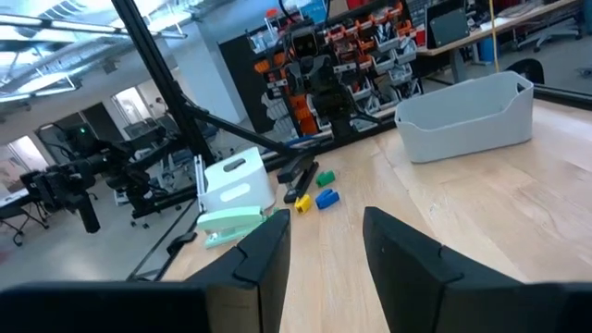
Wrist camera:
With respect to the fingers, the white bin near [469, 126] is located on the right.
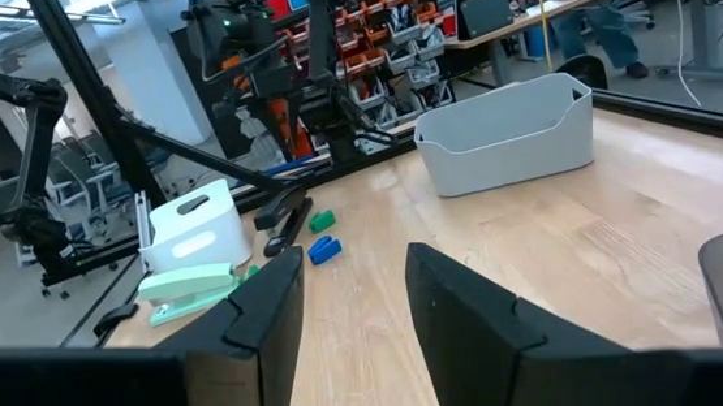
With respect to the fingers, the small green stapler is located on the left.
